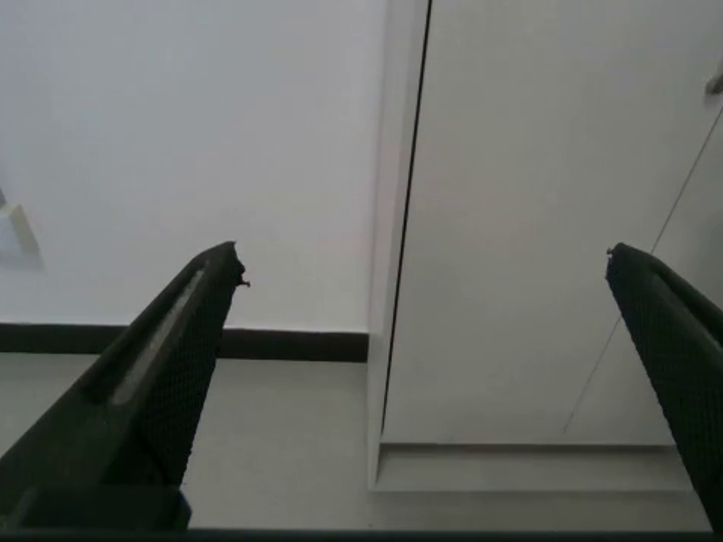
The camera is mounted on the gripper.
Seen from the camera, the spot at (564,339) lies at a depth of 405 millimetres.
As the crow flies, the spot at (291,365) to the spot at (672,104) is 519 millimetres.
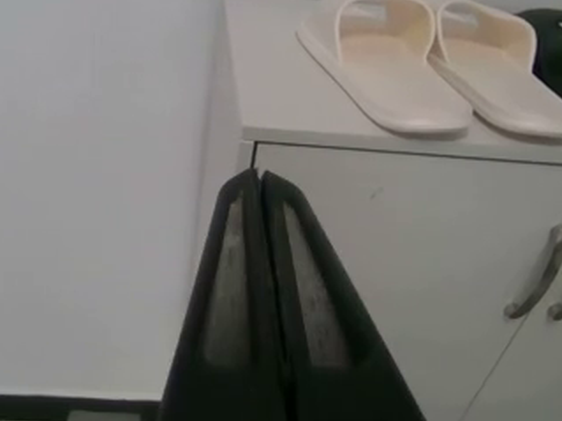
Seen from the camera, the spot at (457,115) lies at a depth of 281 millimetres.
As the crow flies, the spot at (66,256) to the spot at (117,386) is 214 millimetres.
